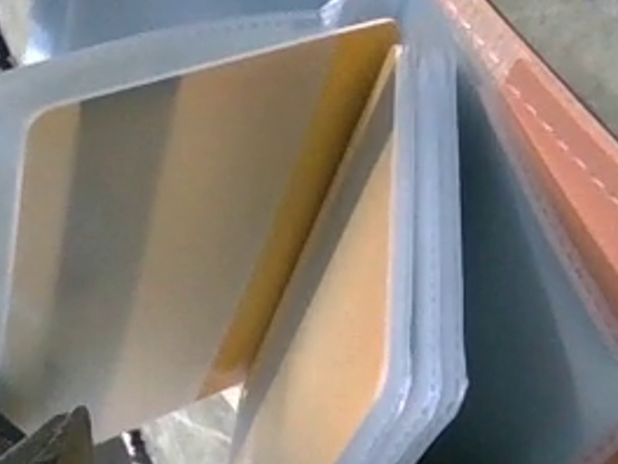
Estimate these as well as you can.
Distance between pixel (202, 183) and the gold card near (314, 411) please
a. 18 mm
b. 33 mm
b
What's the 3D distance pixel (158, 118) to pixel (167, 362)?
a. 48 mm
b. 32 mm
a
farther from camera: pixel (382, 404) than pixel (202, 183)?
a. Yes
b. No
b
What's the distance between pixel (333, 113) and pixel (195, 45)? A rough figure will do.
22 mm
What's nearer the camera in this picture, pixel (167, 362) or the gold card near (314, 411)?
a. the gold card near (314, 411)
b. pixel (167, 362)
a
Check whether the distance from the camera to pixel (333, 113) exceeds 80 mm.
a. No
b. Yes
b
